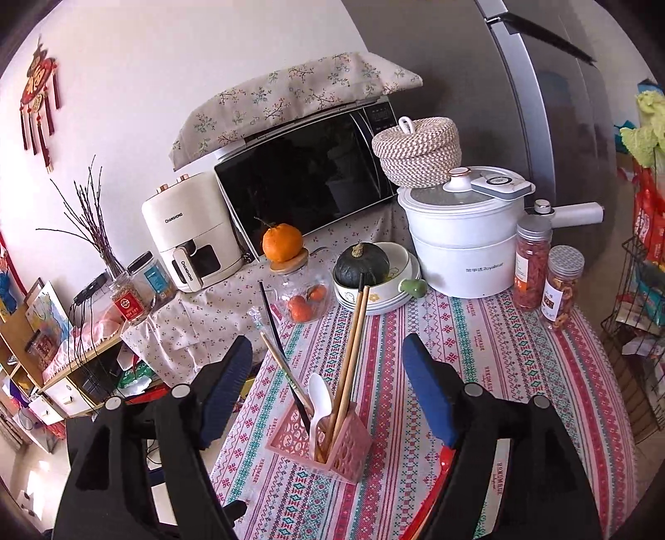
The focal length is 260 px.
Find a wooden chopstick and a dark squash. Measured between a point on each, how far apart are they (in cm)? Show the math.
Wooden chopstick: at (349, 377), depth ≈ 21.2 cm
Dark squash: at (363, 257), depth ≈ 45.2 cm
Gap across the image ≈ 12.8 cm
Depth gap = 45.2 - 21.2 = 24.0 cm
Total distance = √(gap across the image² + depth gap²) = √(12.8² + 24.0²) = 27.2 cm
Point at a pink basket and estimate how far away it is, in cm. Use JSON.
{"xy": [289, 441], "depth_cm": 23.8}
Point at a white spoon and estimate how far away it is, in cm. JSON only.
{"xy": [319, 392], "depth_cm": 23.1}
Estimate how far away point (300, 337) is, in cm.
49.0
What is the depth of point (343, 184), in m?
0.587
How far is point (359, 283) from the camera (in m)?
0.443
